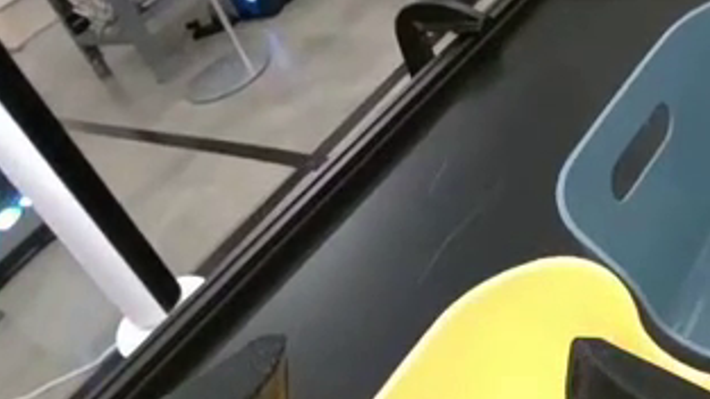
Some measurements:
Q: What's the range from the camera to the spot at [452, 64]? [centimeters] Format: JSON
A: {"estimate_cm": 76.0}
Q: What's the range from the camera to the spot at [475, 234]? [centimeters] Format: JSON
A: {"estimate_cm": 54.2}
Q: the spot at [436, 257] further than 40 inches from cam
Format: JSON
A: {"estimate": false}
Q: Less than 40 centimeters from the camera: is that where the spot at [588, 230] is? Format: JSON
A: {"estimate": true}
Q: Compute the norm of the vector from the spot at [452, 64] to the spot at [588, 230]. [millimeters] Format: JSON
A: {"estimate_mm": 478}
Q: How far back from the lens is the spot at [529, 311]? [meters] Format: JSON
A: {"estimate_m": 0.279}
